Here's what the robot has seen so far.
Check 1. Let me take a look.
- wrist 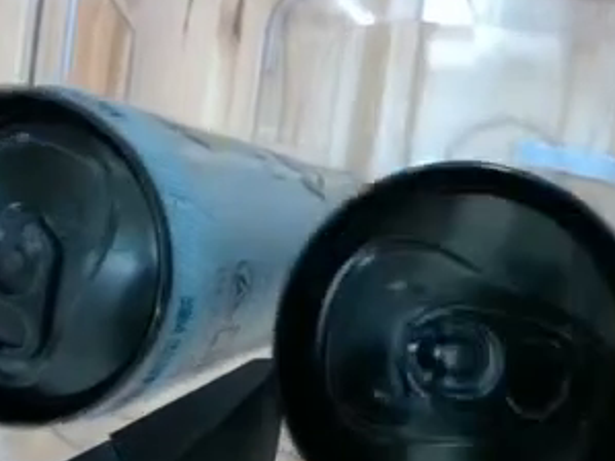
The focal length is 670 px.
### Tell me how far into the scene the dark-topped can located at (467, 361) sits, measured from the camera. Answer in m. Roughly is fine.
The camera is 0.10 meters from the dark-topped can located at (467, 361).

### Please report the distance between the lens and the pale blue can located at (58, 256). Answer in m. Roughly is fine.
Somewhere near 0.11 meters.

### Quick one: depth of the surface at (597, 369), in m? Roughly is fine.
0.10 meters or so.

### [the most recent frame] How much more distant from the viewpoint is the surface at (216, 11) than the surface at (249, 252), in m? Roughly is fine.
by 0.15 meters

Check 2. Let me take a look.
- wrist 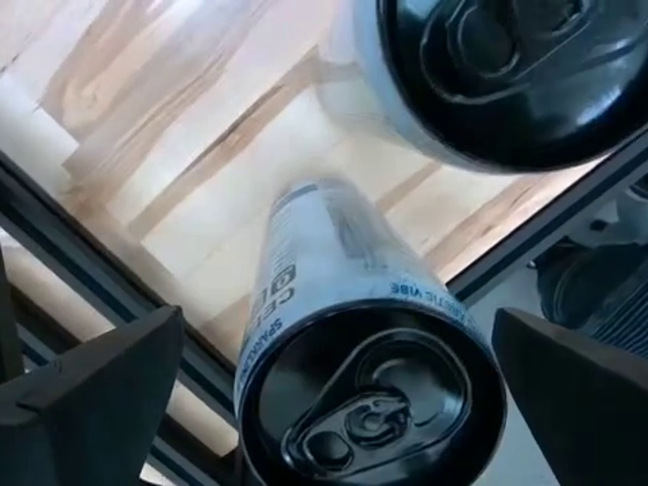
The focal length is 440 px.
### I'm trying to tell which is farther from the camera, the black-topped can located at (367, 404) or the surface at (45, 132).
Looks like the surface at (45, 132).

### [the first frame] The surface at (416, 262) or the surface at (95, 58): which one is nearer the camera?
That would be the surface at (416, 262).

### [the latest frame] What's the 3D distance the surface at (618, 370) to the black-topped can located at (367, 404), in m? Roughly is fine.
About 0.04 meters.

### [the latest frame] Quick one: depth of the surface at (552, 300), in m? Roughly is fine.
0.62 meters or so.

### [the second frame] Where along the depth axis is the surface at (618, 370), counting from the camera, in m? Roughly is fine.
Its depth is about 0.07 meters.

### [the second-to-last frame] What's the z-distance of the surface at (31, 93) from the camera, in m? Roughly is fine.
I'd say 0.11 meters.

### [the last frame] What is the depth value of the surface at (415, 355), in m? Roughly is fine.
The surface at (415, 355) sits about 0.09 meters away.

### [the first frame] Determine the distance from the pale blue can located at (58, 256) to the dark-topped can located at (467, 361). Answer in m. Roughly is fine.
They're about 0.07 meters apart.

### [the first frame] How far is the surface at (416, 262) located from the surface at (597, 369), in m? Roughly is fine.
approx 0.03 meters

